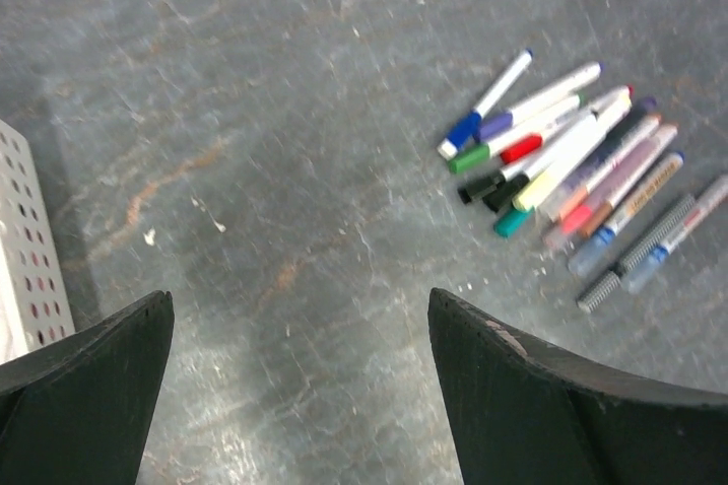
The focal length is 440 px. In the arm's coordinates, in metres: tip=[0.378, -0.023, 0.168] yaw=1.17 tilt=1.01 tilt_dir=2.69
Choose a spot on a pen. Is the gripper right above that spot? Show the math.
Pen: at (466, 127)
Where the gripper would land: (280, 298)
Gap right in the image ≈ 0.135 m
Gap up in the image ≈ 0.125 m
Image right, in the arm's axes = (cos(yaw), sin(yaw)) = (cos(1.17), sin(1.17)) = (0.390, 0.921)
Image up, in the arm's axes = (-sin(yaw), cos(yaw)) = (-0.921, 0.390)
Move = gap right · image right + gap up · image up = 0.135 · (0.390, 0.921) + 0.125 · (-0.921, 0.390) = (-0.062, 0.173) m
New position = tip + move = (0.378, -0.023) + (-0.062, 0.173) = (0.316, 0.150) m
Distance to move = √((-0.062)² + 0.173²) = 0.184 m
Lined up (within 0.02 m)? 0.184 ≥ 0.02, so no
